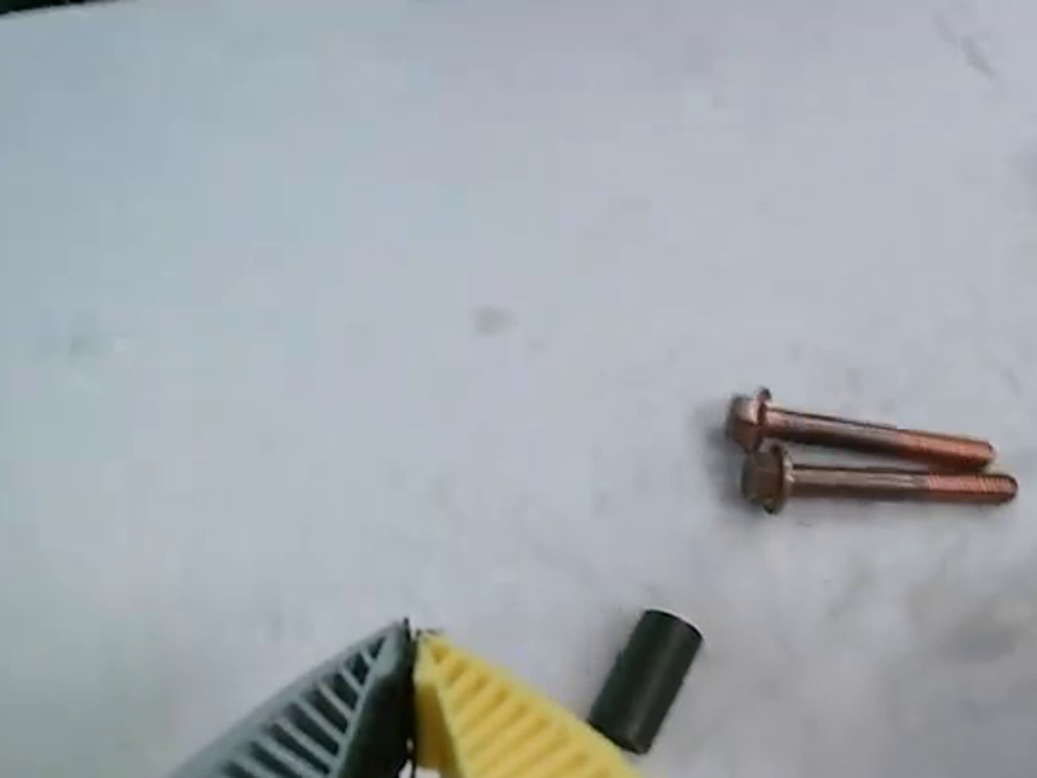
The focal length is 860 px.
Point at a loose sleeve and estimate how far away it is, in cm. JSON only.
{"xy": [645, 679], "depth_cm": 22.0}
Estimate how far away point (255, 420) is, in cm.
29.1
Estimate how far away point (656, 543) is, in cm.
25.4
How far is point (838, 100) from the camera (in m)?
0.330
